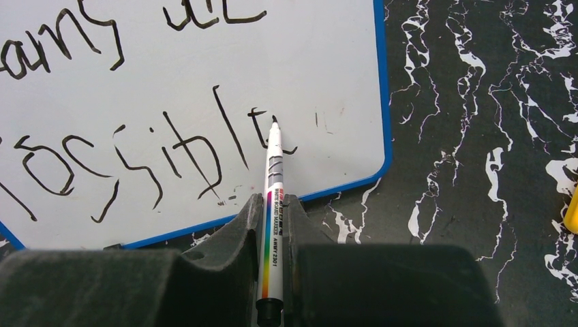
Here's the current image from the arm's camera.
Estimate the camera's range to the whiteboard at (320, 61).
18.9 cm
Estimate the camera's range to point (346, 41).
18.5 cm
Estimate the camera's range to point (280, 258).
11.4 cm
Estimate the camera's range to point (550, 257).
21.8 cm
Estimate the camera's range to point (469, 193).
24.6 cm
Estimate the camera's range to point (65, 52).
17.0 cm
